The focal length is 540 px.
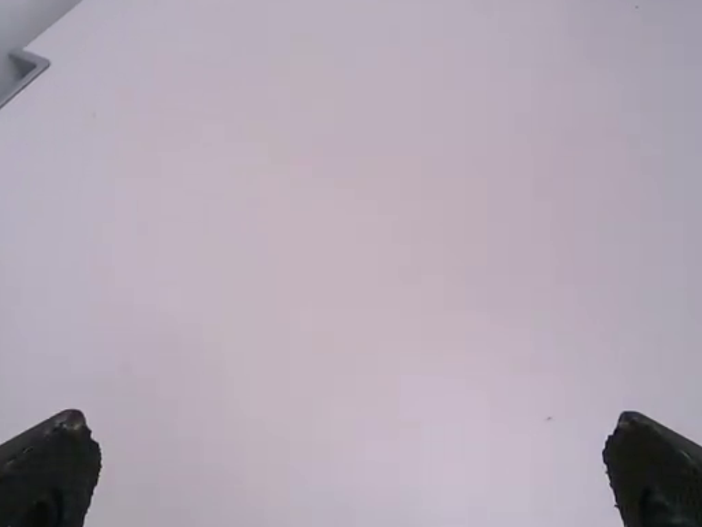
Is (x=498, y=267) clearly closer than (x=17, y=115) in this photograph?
Yes

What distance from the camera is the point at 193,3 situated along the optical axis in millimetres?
390

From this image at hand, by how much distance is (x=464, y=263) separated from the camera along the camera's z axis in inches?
10.76

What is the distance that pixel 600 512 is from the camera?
21.5cm

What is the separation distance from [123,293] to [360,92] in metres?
0.187

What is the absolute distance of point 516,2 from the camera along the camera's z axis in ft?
1.259

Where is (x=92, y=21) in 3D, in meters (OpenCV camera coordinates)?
(-0.190, -0.178, 0.381)

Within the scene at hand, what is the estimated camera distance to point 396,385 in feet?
0.794

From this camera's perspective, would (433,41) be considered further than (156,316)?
Yes

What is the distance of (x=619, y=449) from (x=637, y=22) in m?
0.376

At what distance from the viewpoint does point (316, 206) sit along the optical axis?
29.3cm

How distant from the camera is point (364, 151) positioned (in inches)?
12.30

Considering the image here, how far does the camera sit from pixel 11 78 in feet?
1.263

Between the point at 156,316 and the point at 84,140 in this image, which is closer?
the point at 156,316

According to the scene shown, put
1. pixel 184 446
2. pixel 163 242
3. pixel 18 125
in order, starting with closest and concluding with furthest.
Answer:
1. pixel 184 446
2. pixel 163 242
3. pixel 18 125

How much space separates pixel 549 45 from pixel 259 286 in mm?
257

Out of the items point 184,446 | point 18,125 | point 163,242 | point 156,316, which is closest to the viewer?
point 184,446

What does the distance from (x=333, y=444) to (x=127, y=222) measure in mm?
163

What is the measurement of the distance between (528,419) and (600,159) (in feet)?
0.532

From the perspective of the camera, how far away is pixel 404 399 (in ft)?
0.785

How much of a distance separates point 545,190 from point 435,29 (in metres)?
0.151

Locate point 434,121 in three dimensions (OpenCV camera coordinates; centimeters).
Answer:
(5.1, -8.7, 32.4)

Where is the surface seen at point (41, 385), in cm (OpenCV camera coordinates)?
(-14.2, 5.6, 24.4)
